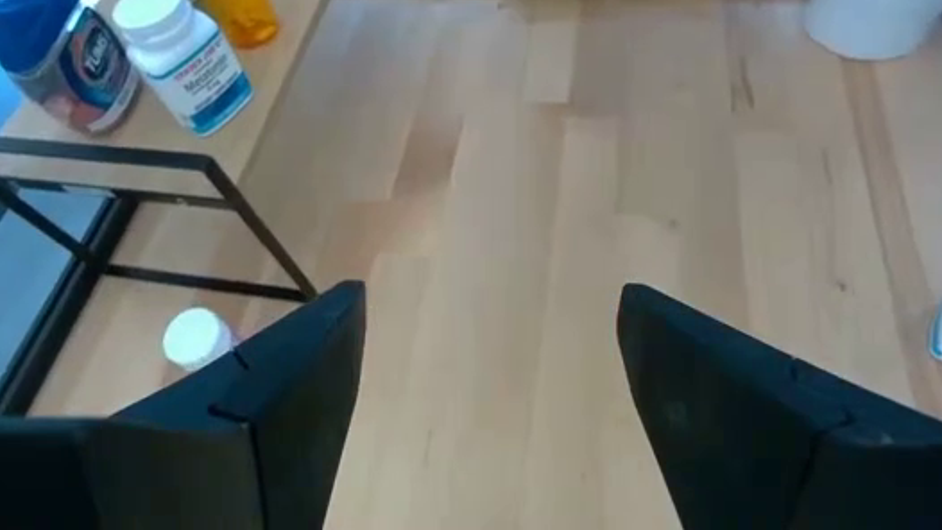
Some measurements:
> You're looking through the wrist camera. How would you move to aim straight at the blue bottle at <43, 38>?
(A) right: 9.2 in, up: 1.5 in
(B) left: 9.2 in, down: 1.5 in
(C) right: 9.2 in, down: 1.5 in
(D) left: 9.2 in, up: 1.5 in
(D)
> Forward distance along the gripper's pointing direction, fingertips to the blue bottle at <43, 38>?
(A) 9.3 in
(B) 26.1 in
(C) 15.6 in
(A)
